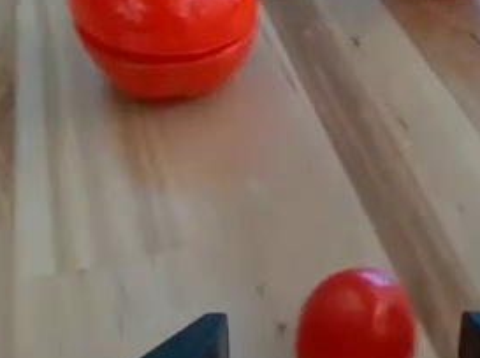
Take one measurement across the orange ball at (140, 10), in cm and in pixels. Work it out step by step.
Real span: about 5.3 cm
Endpoints: (71, 10), (257, 10)
Span in pixels = 257 - 71 = 186 px
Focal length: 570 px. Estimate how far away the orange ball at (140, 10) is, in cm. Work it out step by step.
Distance from the camera = focal length * real span / span in pixels = 570 * 5.3 / 186 = 16.2 cm
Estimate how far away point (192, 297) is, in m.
0.133
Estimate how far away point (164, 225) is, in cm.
14.7
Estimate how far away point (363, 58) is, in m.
0.196
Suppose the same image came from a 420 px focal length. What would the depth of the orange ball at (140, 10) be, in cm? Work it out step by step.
Distance from the camera = focal length * real span / span in pixels = 420 * 5.3 / 186 = 12.0 cm
